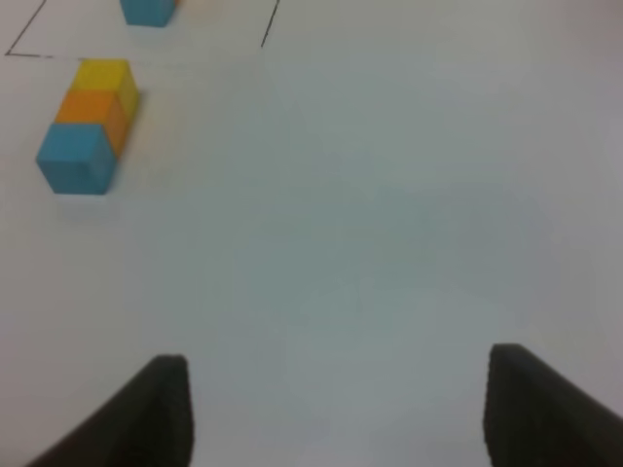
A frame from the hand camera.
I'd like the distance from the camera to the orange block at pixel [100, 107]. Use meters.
0.478 m
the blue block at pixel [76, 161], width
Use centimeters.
5.7 cm
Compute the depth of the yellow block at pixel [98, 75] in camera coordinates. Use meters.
0.501 m
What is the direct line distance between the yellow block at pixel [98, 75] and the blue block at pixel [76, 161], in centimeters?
10.0 cm
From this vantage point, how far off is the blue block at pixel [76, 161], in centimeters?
44.0 cm
